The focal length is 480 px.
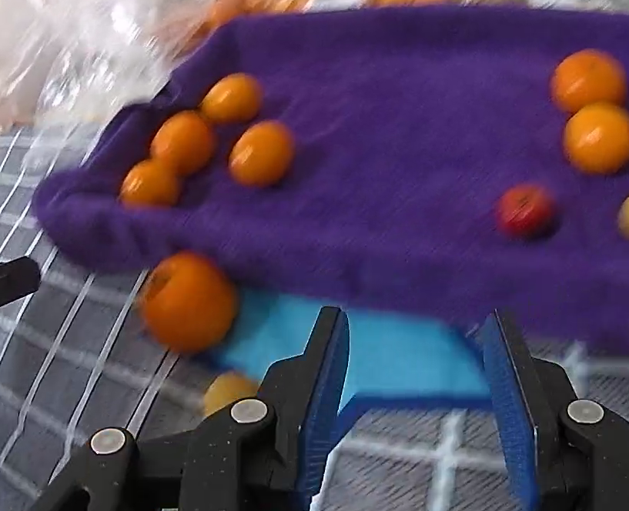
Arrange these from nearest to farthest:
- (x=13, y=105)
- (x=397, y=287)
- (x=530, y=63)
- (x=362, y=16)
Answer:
(x=397, y=287), (x=530, y=63), (x=362, y=16), (x=13, y=105)

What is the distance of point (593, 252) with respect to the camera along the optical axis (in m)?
0.17

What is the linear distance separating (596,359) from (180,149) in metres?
0.24

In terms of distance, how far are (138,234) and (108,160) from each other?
0.246 ft

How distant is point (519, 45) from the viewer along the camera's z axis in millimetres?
262

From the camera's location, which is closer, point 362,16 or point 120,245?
point 120,245

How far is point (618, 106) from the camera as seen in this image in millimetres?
201

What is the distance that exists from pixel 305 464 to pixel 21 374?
0.23 metres

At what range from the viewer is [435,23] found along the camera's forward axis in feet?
0.93

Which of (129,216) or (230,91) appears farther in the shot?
(230,91)

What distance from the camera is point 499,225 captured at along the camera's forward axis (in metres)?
0.19

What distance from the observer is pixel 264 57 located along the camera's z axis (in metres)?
0.34

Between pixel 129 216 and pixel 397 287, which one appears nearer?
pixel 397 287

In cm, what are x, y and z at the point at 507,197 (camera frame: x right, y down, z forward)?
(8.0, -2.4, 18.5)

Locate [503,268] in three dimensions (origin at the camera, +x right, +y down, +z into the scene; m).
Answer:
(0.062, 0.005, 0.149)

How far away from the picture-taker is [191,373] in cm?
20.2

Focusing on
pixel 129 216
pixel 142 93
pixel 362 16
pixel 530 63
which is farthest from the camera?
pixel 142 93

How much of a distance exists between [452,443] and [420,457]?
0.01 m

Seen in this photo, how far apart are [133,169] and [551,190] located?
0.22m

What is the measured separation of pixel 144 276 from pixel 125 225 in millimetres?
32

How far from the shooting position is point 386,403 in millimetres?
170

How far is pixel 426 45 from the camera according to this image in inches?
11.47

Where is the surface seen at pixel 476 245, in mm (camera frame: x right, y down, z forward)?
(68, -4, 193)
